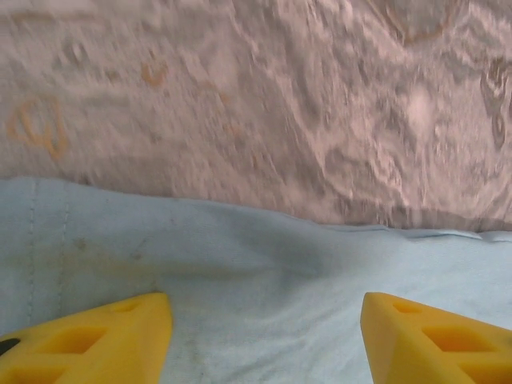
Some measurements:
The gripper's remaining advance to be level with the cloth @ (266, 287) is 0.012m.
